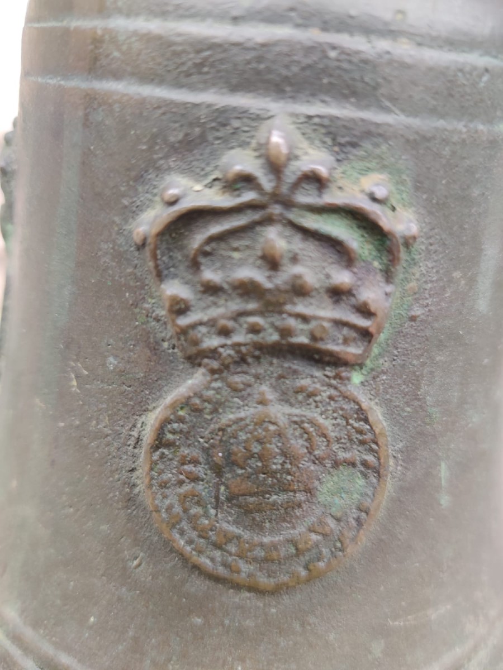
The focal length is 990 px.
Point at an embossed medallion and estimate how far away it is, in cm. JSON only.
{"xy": [271, 360], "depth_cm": 13.8}
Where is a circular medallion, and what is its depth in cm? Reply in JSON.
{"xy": [264, 472], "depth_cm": 13.9}
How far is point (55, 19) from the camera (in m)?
0.145
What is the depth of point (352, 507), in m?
0.142
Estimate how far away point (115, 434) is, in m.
0.144
